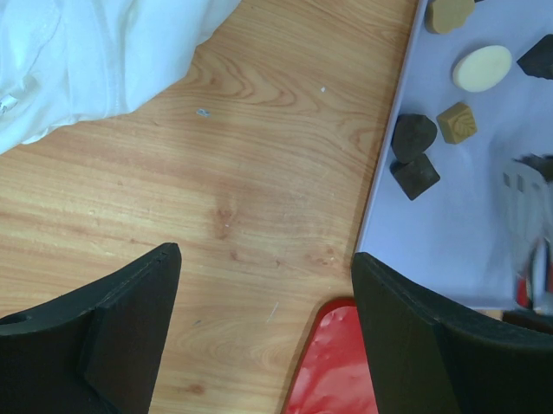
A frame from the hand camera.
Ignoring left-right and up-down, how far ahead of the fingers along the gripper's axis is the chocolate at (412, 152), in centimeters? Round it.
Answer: 12
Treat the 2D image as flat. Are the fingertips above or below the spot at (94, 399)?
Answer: above
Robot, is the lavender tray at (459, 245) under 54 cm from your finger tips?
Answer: yes
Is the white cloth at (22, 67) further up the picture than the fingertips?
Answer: yes
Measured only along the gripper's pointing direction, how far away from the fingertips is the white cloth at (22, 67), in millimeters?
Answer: 82
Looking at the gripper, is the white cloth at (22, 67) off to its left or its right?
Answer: left
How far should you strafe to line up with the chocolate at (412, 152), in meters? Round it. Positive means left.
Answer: -0.10
